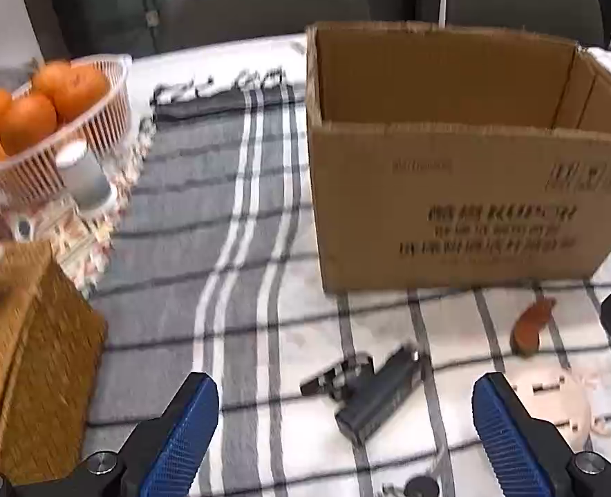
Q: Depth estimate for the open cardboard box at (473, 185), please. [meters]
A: around 0.225 meters
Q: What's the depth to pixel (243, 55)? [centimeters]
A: around 63.2 centimeters
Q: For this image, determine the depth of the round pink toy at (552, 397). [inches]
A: around 8.4 inches
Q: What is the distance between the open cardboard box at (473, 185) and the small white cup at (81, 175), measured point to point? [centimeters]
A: around 35.1 centimeters
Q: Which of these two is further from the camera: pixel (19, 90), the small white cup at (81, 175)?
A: pixel (19, 90)
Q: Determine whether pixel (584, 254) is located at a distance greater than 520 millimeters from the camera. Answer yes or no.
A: no
